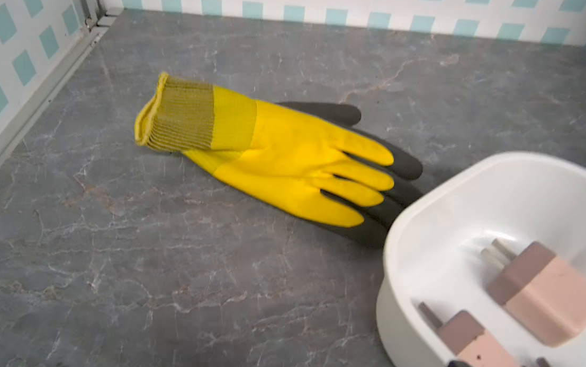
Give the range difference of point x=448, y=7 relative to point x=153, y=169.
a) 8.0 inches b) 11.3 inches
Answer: a
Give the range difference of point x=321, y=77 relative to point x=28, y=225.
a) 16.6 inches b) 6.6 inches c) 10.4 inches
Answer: b
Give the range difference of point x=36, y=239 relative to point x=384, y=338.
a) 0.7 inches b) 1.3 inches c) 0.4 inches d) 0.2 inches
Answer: b
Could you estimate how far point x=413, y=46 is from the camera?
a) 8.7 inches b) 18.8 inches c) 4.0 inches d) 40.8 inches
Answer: b
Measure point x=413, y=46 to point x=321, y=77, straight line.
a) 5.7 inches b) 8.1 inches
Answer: a
